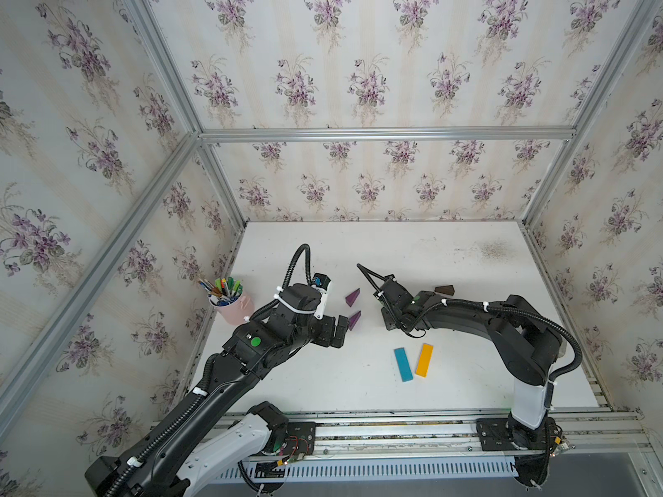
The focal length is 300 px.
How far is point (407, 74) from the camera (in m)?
0.869
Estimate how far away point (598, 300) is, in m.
0.917
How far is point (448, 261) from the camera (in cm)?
110.9
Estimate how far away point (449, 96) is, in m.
0.914
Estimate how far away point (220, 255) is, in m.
1.114
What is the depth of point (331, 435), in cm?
75.9
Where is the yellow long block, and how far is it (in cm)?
(424, 361), 86.9 cm
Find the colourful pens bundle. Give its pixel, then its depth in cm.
(226, 291), 89.9 cm
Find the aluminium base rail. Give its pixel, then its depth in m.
(419, 446), 0.738 m
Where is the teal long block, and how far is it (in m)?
(400, 355), 0.867 m
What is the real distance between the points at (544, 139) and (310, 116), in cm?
77.2
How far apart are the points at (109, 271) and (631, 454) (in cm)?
124.3
